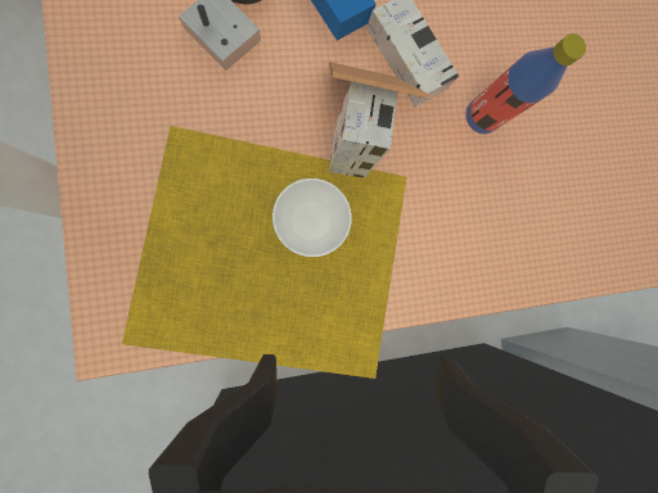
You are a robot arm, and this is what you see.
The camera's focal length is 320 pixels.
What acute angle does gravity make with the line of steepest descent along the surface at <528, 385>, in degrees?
0 deg
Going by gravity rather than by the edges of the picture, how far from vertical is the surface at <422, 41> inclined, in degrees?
90 deg
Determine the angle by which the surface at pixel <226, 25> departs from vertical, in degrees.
89 deg
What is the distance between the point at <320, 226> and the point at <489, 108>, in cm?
30.7 cm
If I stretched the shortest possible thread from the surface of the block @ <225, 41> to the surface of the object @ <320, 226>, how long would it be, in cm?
20.5 cm
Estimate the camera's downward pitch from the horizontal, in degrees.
82 deg
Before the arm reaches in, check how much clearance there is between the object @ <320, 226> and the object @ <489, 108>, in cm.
25.4 cm
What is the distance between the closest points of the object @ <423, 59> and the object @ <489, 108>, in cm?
4.4 cm
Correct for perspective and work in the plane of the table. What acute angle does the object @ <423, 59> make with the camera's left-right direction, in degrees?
58 deg
